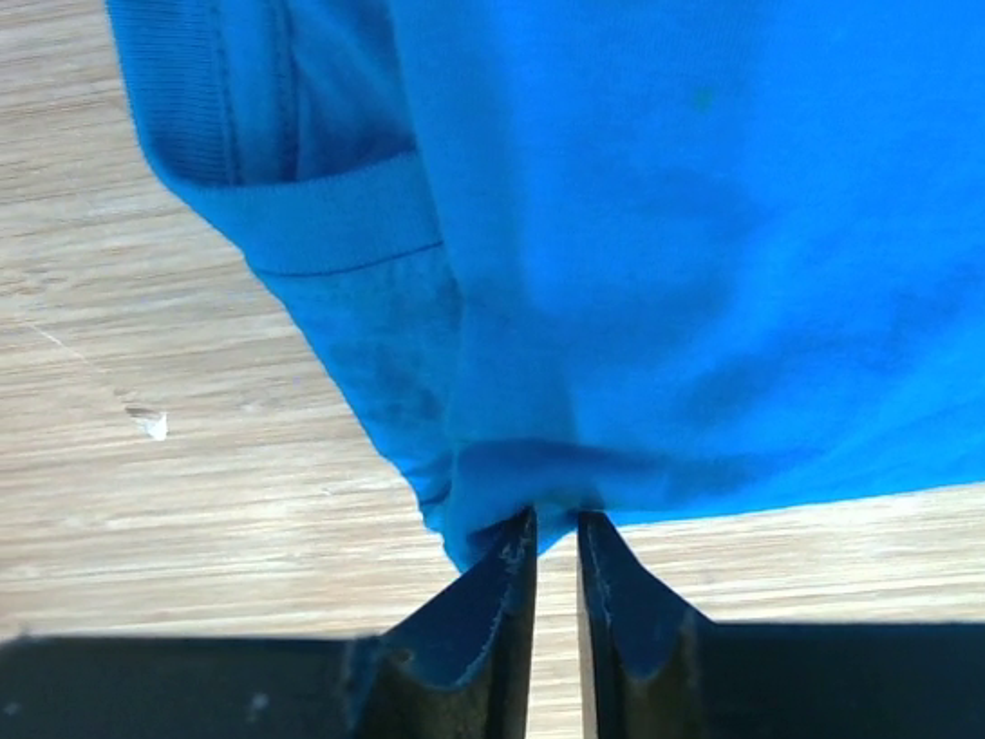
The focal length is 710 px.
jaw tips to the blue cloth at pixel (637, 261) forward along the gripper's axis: 18mm
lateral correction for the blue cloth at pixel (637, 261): Right
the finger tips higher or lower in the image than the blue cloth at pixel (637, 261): Lower
